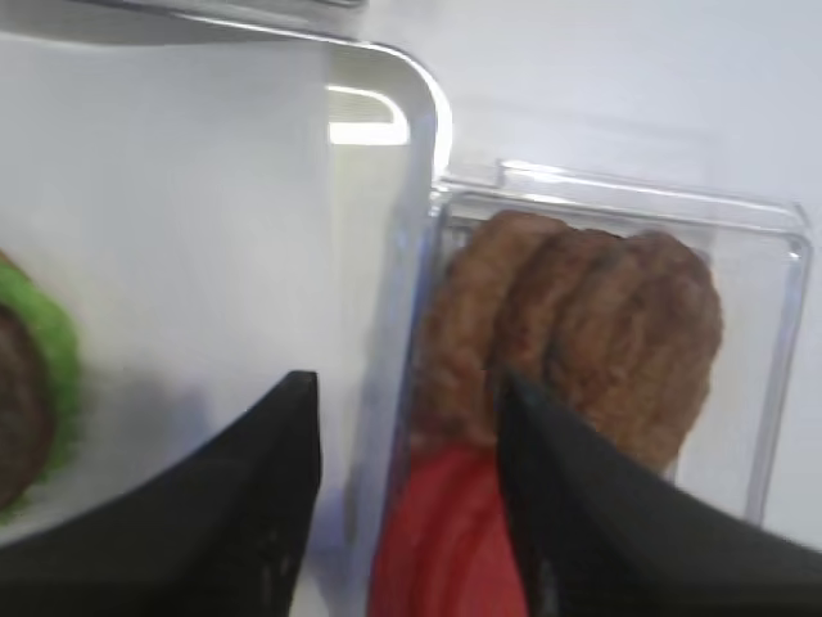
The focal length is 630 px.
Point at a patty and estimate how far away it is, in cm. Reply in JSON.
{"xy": [460, 318], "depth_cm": 20.2}
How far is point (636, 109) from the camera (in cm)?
26.1
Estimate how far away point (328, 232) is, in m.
0.252
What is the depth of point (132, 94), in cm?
24.2
